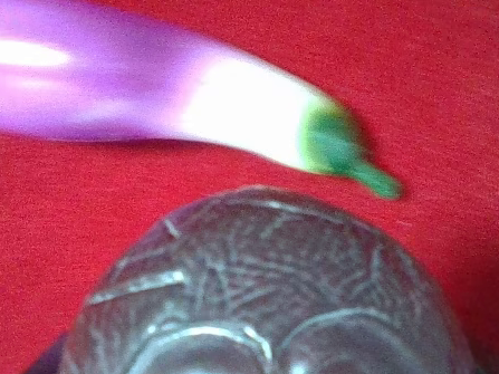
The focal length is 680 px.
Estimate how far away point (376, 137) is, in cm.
26.5
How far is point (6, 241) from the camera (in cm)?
28.7
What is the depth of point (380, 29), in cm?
25.7
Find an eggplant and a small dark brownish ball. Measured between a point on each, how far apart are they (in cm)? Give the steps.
Eggplant: at (103, 79), depth ≈ 22.7 cm
Small dark brownish ball: at (258, 348), depth ≈ 7.8 cm
Offset across the image ≈ 7.5 cm
Depth offset = 22.7 - 7.8 = 14.9 cm
Distance = √(offset across the image² + depth offset²) = √(7.5² + 14.9²) = 16.7 cm
